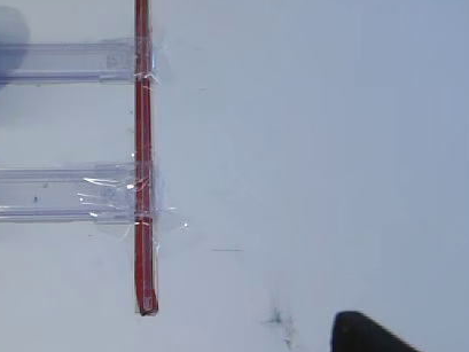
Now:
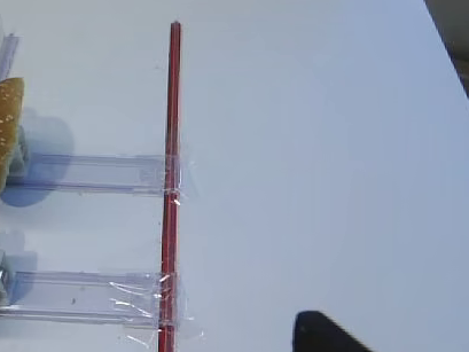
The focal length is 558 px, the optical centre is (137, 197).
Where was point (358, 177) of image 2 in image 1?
[355, 48]
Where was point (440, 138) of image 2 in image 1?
[445, 2]
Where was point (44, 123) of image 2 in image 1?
out of view
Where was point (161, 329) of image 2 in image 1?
[137, 222]
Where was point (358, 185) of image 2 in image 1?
[355, 56]
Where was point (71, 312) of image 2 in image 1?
[33, 211]
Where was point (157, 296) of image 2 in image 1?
[132, 187]
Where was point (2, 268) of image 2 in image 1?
out of view
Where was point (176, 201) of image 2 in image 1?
[149, 86]
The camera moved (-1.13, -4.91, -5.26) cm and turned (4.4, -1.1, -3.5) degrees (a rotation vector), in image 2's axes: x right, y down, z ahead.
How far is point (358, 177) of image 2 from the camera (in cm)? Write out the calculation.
In image 1: (355, 48)
Lens distortion: small
Without the rotation = (355, 48) rotated by (-4.4, 1.1, 3.5) degrees = (371, 106)
Shift in y = 106 - 177 = -71 px
Pixels from centre = 106 - 197 = -91 px
Depth = (focal length * move down - pixels from centre * move ahead) / shift = (558 * (-4.91) - (-91) * (-5.26)) / (-71) = (-2739.78 - 478.66) / (-71) = -3218.44 / (-71) = 45.3 cm
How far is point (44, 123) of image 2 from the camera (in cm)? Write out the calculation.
In image 1: out of view, so can't triangulate
Depth: about 50.0 cm
